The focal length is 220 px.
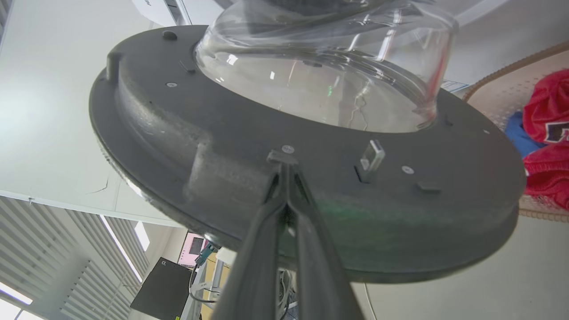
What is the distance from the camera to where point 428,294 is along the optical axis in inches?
23.58

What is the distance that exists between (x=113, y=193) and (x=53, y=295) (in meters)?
2.860

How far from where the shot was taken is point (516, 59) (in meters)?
0.415

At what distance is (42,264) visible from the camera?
240.6cm

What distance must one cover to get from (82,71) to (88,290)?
3.546 meters

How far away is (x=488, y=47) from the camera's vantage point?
0.401 meters

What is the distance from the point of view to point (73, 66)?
3.421 feet

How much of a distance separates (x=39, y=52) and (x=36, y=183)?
0.650 m

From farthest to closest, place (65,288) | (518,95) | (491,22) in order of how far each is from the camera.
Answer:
(65,288), (518,95), (491,22)

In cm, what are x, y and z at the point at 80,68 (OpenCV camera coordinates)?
(-101.1, -44.3, 105.2)

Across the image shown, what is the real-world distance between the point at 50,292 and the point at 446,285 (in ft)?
13.304

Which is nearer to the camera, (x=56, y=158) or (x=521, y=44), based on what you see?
(x=521, y=44)

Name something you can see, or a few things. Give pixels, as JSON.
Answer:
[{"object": "washing machine door", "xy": [213, 147]}]

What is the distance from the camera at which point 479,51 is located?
416 mm

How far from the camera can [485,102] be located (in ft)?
1.416

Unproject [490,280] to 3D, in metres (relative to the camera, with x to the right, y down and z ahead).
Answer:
(0.457, 0.271, 0.455)

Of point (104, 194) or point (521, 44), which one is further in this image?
point (104, 194)

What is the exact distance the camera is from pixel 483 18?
0.337 meters
